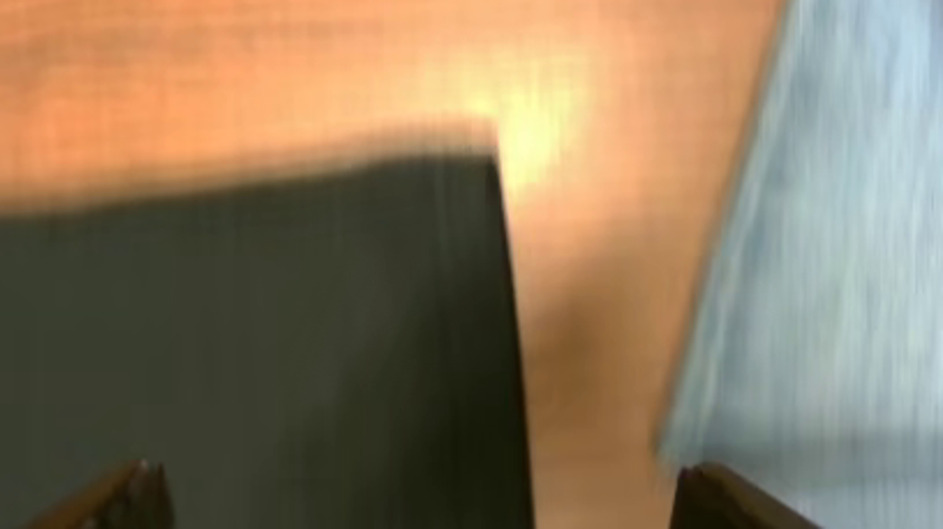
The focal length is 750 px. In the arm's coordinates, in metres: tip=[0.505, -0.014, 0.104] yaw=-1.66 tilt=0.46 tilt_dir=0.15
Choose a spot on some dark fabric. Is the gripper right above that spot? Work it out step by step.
Dark fabric: pixel (253, 333)
Where the gripper would land: (468, 364)
Error right in the image ≈ -0.061 m
Error up in the image ≈ 0.007 m
Image right, in the arm's axes = (cos(yaw), sin(yaw)) = (cos(-1.66), sin(-1.66)) = (-0.089, -0.996)
Image up, in the arm's axes = (-sin(yaw), cos(yaw)) = (0.996, -0.089)
Move = error right × image right + error up × image up = -0.061 × (-0.089, -0.996) + 0.007 × (0.996, -0.089) = (0.012, 0.060) m
Target = tip + move = (0.505, -0.014) + (0.012, 0.060) = (0.517, 0.046) m
Length of the move = √(0.012² + 0.060²) = 0.061 m
Lined up (within 0.02 m)? 0.061 ≥ 0.02, so no
